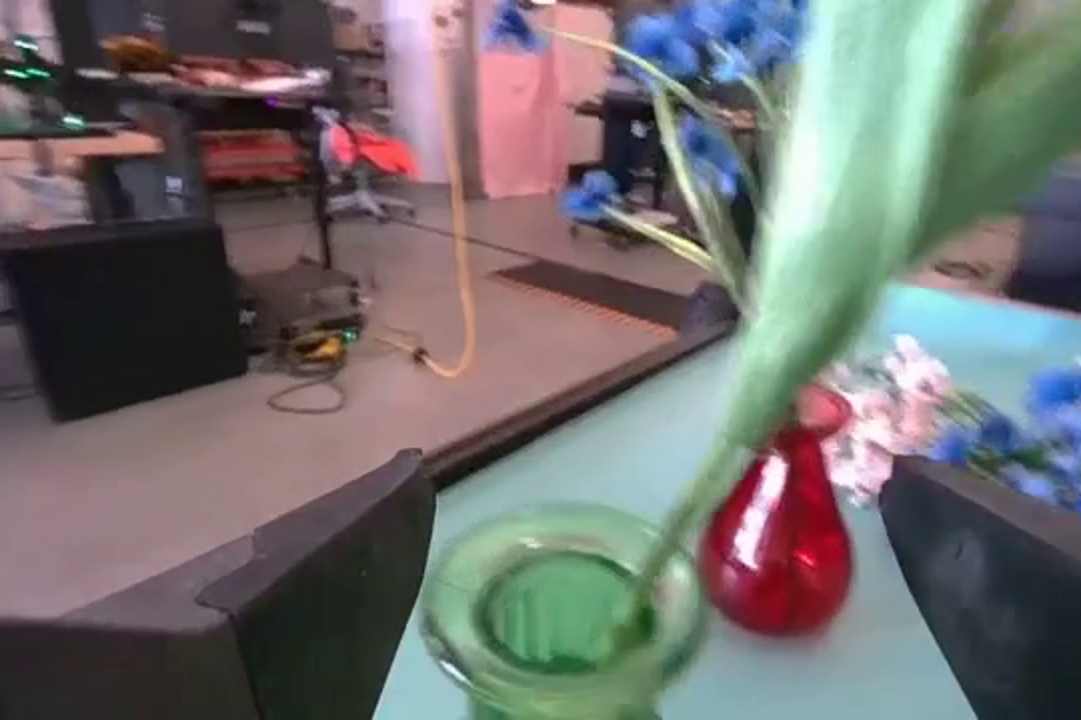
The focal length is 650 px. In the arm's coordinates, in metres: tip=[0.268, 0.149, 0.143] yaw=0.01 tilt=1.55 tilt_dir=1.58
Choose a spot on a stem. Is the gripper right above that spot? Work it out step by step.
Stem: pixel (837, 241)
Where the gripper would land: (656, 556)
Error right in the image ≈ 0.018 m
Error up in the image ≈ -0.011 m (measured in the arm's xy plane; from this camera angle, the point appears above the landing spot)
Image right, in the arm's axes = (cos(yaw), sin(yaw)) = (cos(0.01), sin(0.01)) = (1.000, 0.010)
Image up, in the arm's axes = (-sin(yaw), cos(yaw)) = (-0.010, 1.000)
Move = error right × image right + error up × image up = 0.018 × (1.000, 0.010) + (-0.011) × (-0.010, 1.000) = (0.018, -0.011) m
Target = tip + move = (0.268, 0.149) + (0.018, -0.011) = (0.286, 0.138) m
Length of the move = √(0.018² + (-0.011)²) = 0.021 m
Lined up (within 0.02 m)? 0.021 ≥ 0.02, so no
